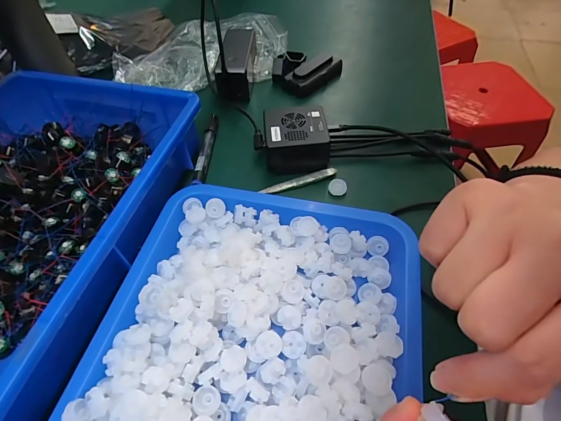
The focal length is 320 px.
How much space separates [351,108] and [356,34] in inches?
9.39

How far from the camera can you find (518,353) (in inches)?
4.53

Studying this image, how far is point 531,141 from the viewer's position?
0.941m

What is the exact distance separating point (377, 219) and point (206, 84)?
1.167 ft

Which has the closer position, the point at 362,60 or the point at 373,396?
the point at 373,396

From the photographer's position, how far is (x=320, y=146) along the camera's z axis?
14.73 inches

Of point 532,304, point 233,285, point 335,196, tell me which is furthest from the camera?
point 335,196

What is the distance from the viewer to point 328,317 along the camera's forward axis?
0.281 meters

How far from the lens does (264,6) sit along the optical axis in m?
0.907

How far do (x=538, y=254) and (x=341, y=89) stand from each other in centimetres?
44.7

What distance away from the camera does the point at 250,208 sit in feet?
1.128

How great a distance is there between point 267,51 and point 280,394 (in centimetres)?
52.5

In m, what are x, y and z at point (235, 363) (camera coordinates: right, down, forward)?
(-0.036, 0.122, 0.257)

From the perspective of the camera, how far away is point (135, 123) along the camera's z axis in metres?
0.432

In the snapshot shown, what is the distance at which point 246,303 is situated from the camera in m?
0.271

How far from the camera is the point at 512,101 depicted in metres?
0.934

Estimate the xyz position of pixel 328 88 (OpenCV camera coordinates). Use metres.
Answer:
(0.075, -0.193, 0.513)

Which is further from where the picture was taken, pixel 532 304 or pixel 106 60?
pixel 106 60

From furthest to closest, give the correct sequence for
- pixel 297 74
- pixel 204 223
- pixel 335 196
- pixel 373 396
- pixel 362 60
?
pixel 362 60 > pixel 297 74 > pixel 335 196 > pixel 204 223 > pixel 373 396

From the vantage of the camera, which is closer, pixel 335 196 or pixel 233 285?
pixel 233 285

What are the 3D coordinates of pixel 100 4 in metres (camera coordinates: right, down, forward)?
(-0.524, -0.597, 0.917)

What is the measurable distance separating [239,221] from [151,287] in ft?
0.358

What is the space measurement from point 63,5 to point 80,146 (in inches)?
32.19
